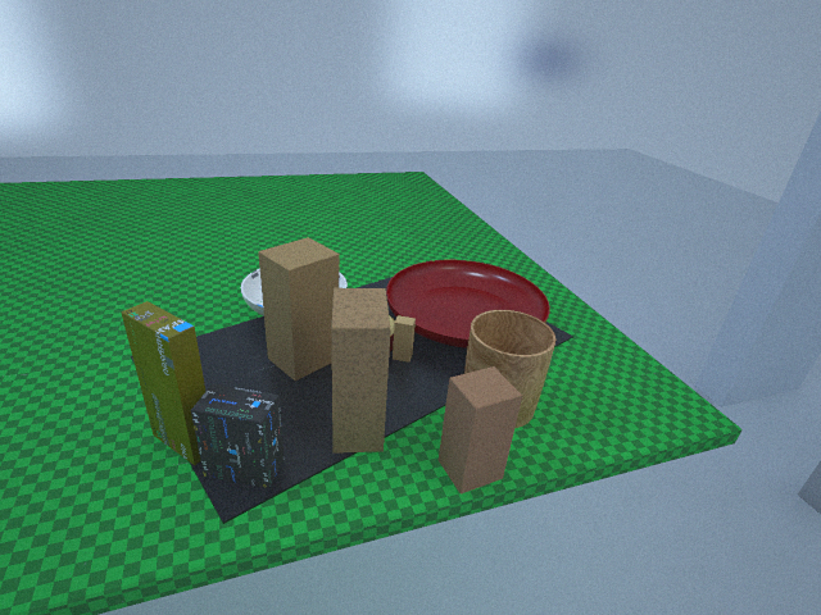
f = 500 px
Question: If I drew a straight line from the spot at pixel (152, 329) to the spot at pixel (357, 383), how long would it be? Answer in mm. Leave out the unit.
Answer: 186

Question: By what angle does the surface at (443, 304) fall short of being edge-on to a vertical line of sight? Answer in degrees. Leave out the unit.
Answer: 90

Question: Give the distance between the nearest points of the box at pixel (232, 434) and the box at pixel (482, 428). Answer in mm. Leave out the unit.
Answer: 159

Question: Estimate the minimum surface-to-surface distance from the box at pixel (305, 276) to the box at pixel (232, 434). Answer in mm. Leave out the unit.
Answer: 120

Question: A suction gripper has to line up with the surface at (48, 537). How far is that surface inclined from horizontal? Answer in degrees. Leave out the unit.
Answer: 0

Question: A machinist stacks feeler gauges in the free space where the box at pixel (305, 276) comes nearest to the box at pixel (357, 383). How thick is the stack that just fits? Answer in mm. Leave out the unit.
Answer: 65

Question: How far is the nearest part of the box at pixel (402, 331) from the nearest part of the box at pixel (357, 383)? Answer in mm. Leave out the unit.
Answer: 90

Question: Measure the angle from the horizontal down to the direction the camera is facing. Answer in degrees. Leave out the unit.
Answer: 31

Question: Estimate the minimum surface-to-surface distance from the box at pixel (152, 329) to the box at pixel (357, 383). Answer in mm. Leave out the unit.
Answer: 119

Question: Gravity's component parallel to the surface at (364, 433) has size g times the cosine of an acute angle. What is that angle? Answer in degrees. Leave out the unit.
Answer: 0

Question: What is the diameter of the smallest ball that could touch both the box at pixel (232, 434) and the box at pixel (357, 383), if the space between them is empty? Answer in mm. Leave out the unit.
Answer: 49

